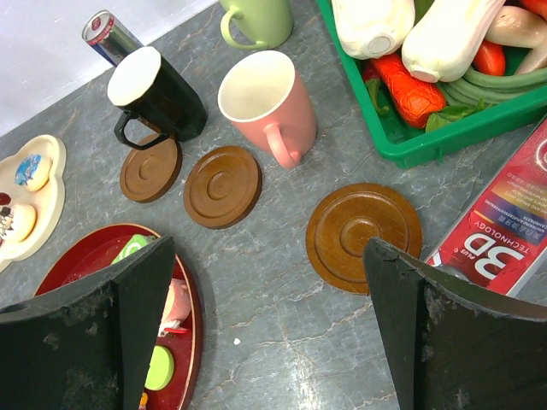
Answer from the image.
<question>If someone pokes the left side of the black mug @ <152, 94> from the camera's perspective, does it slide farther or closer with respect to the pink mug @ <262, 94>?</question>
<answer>closer</answer>
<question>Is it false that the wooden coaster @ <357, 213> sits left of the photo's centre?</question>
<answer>yes</answer>
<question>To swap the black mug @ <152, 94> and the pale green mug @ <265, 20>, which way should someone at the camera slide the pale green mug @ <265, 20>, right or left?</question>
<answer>left</answer>
